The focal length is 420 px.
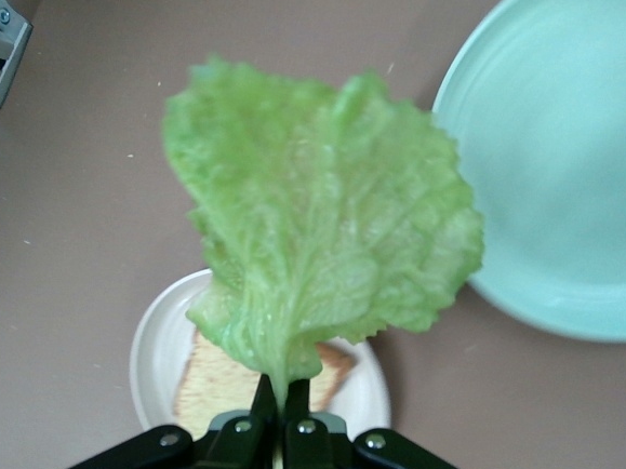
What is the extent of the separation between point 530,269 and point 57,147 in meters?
0.367

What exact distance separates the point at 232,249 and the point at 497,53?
18.3 cm

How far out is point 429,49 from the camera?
0.256 m

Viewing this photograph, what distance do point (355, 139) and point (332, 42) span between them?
0.462ft

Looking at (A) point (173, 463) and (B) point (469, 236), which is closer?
(A) point (173, 463)

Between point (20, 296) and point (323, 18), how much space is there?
14.21 inches

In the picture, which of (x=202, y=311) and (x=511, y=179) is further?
(x=511, y=179)

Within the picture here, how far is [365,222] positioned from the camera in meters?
0.165

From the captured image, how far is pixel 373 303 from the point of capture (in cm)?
17.0

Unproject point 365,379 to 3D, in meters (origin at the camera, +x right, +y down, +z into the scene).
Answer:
(0.036, 0.098, 0.279)

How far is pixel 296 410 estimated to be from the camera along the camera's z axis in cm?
12.8

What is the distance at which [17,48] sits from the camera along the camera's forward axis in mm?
335

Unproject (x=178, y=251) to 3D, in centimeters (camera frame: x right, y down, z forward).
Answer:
(-10.5, 1.3, 32.9)

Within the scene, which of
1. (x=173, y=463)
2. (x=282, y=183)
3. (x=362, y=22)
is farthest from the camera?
(x=362, y=22)

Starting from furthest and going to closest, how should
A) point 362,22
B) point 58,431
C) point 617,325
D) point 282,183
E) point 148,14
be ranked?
point 58,431 > point 148,14 > point 362,22 > point 617,325 > point 282,183

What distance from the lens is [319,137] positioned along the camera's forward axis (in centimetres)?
16.2

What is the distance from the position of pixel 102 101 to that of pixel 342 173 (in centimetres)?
25.5

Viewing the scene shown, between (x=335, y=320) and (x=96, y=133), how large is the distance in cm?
27.2

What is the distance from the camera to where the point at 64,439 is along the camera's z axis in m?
0.399

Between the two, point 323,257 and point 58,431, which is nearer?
point 323,257

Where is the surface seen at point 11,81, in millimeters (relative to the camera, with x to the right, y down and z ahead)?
(-250, -127, 348)

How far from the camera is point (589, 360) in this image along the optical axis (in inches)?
10.05

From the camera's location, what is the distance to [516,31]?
0.742 feet
